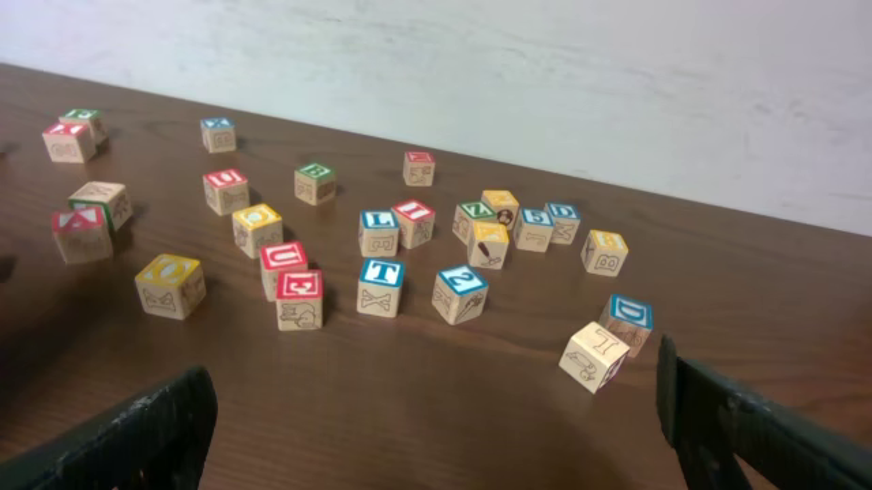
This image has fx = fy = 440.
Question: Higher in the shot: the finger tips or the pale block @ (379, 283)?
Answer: the pale block @ (379, 283)

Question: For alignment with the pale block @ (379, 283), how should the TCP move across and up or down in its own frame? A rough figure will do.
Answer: 0.04 m left; 0.08 m down

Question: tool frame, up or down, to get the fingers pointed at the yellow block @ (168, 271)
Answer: down

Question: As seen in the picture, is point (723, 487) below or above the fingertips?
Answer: below

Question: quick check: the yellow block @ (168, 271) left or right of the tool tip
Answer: left

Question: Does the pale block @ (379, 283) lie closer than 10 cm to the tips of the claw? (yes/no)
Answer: no

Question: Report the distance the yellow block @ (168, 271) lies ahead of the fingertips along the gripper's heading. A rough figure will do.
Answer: 0.18 m

